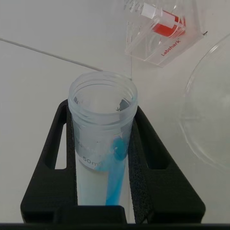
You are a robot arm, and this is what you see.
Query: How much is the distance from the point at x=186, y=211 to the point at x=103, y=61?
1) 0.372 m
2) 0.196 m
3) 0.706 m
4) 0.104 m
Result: 1
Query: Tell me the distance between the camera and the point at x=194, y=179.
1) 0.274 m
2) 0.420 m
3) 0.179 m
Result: 1
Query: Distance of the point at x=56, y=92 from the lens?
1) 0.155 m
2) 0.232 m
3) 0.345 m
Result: 3
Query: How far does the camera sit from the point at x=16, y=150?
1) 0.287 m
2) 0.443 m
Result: 1
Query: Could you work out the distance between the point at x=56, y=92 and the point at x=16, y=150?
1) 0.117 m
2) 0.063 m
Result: 1
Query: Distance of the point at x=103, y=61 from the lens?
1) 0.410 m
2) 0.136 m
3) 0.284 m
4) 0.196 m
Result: 1
